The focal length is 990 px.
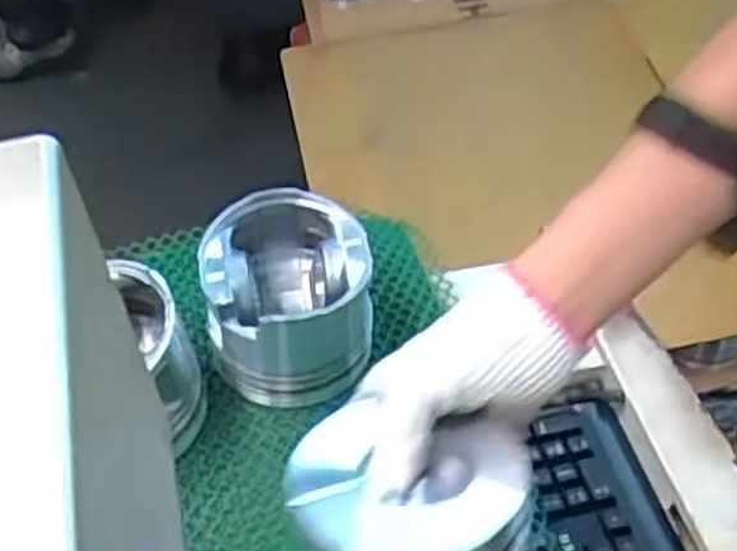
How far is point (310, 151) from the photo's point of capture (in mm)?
1487

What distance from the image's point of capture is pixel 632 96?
1.611 metres

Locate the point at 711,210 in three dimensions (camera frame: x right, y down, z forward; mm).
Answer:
(167, -32, 483)

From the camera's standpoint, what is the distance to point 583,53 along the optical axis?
1.564 metres

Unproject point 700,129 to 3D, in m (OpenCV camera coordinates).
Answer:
(0.158, -0.070, 0.471)

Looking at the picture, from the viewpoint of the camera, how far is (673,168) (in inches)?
18.86

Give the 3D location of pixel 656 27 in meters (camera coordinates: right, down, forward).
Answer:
(0.458, -0.394, 1.564)

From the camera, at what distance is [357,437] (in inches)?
19.84

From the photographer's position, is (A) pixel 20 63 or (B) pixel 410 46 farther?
(A) pixel 20 63

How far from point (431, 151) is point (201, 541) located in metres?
1.071

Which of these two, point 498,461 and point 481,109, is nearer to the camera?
point 498,461

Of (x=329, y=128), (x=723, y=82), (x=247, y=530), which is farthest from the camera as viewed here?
(x=329, y=128)

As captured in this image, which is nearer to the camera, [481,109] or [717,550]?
[717,550]

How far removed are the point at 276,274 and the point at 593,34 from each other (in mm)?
1028

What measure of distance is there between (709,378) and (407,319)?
2.120 feet

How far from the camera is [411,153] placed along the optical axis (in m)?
1.581

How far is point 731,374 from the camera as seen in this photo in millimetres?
1224

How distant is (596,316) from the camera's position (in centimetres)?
49.3

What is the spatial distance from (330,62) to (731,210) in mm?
1076

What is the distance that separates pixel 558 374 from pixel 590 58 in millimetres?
1167

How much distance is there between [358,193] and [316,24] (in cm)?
27.4

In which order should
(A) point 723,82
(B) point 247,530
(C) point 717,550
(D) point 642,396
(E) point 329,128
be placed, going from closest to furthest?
1. (A) point 723,82
2. (B) point 247,530
3. (C) point 717,550
4. (D) point 642,396
5. (E) point 329,128

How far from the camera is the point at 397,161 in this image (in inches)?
62.00
